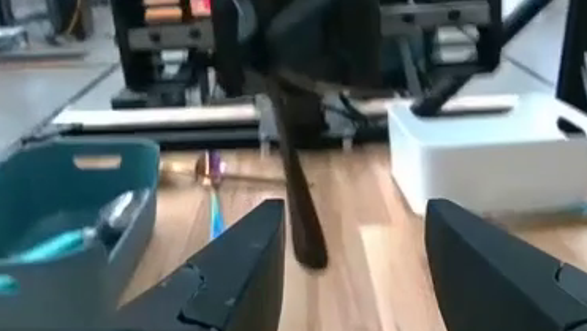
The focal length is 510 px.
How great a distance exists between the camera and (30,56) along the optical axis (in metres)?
4.978

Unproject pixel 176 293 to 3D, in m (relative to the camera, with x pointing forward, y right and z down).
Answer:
(0.067, -0.015, 0.016)

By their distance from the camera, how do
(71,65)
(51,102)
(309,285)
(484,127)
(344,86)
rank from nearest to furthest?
(344,86) → (309,285) → (484,127) → (51,102) → (71,65)

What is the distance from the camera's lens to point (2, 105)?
3.762 m

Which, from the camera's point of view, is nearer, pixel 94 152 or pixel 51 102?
pixel 94 152

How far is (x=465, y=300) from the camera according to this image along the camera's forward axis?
0.086 m

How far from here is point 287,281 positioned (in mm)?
435

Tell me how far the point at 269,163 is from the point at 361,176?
4.60 inches

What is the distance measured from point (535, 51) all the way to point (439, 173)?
3737 millimetres

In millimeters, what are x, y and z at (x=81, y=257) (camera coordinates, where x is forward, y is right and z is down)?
(354, -142, 61)

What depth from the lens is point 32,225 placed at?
1.691 ft

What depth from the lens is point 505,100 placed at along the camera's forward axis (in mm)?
685

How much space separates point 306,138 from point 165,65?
1.388 ft

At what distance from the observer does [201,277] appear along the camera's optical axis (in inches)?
2.77

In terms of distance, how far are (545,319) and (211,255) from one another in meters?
0.046

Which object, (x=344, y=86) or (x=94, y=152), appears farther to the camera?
(x=94, y=152)

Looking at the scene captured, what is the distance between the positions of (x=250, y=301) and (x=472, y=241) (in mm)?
38

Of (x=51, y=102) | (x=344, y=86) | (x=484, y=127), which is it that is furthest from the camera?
(x=51, y=102)

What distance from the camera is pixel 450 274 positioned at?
9.2 centimetres

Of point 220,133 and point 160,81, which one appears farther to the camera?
point 220,133

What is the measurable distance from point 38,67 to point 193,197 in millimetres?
4775

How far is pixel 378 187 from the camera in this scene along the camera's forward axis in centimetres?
57.6

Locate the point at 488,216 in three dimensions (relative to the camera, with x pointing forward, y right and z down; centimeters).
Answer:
(50.2, 19.3, 5.0)
